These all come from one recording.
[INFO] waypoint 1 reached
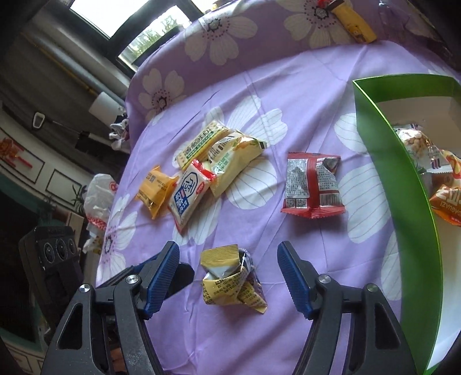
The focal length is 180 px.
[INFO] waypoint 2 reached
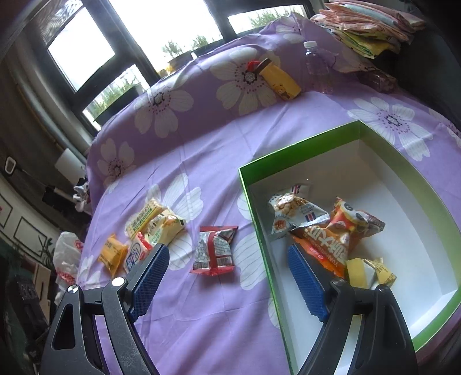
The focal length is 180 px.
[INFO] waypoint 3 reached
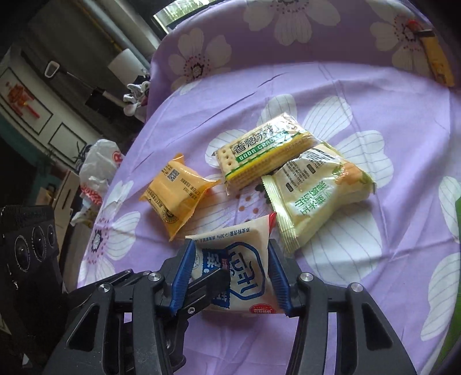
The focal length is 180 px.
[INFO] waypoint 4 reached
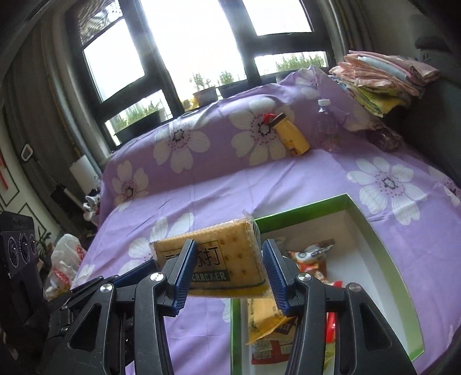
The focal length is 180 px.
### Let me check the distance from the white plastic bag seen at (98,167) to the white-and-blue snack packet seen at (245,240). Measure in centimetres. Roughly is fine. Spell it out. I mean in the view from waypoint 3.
Sixty-eight centimetres

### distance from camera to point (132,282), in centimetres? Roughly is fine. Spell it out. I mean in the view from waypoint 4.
Thirteen centimetres

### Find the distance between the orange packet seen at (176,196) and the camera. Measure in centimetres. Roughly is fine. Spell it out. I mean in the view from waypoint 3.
Nineteen centimetres

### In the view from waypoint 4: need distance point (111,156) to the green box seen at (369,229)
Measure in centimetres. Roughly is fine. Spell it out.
One hundred fifty-two centimetres

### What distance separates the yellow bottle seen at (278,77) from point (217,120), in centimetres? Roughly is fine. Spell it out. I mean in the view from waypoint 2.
Twenty-three centimetres

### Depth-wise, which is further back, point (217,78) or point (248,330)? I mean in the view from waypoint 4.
Point (217,78)

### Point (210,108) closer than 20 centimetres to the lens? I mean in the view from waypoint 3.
No

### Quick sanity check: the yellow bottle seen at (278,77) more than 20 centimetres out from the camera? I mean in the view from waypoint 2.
Yes

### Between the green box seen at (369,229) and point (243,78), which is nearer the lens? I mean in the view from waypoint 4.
The green box seen at (369,229)

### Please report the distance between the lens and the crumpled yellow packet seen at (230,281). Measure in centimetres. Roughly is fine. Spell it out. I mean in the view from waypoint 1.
Thirteen centimetres

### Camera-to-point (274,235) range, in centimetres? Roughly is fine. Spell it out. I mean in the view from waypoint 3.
Fifteen centimetres

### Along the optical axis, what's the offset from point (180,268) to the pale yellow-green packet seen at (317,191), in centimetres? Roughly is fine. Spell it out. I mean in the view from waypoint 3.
Four centimetres

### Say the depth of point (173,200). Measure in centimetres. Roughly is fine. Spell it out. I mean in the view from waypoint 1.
Twenty-seven centimetres

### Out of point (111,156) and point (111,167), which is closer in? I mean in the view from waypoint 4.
Point (111,167)

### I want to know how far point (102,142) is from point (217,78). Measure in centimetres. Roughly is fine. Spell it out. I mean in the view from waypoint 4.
One hundred four centimetres

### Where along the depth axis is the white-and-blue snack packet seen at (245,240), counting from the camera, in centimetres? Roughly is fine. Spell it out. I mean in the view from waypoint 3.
Eleven centimetres

